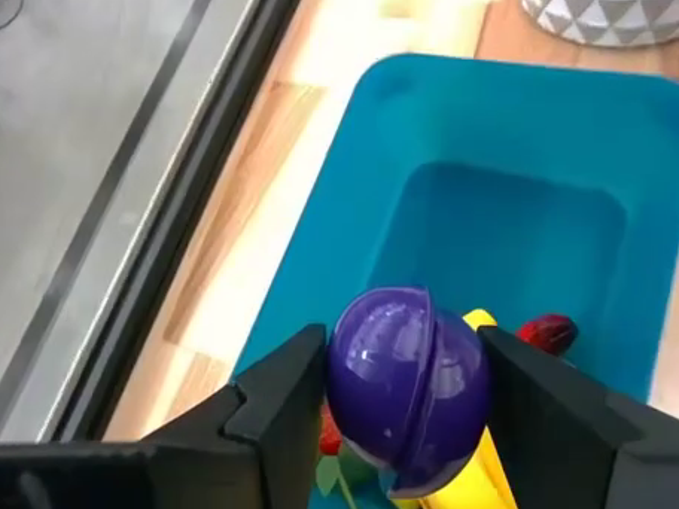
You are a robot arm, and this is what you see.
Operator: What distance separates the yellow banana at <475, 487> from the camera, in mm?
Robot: Roughly 160 mm from the viewpoint.
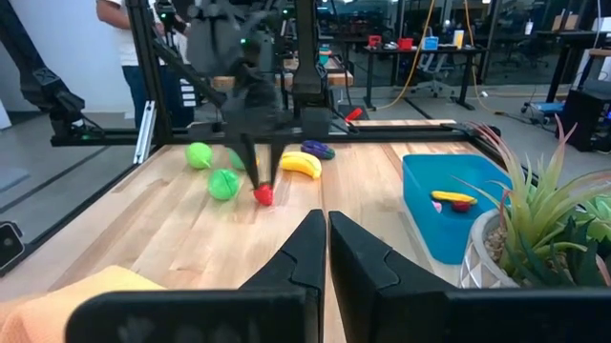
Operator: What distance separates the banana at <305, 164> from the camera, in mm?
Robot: Roughly 575 mm from the viewpoint.
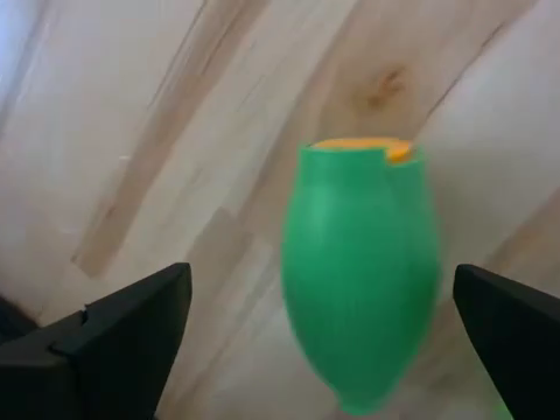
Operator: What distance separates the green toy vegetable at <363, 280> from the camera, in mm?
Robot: Roughly 90 mm from the viewpoint.
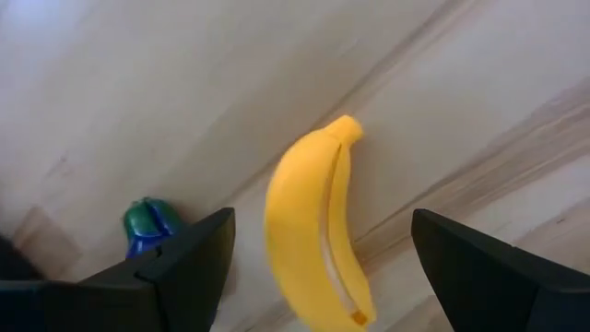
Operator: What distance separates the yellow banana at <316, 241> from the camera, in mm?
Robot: Roughly 107 mm from the viewpoint.
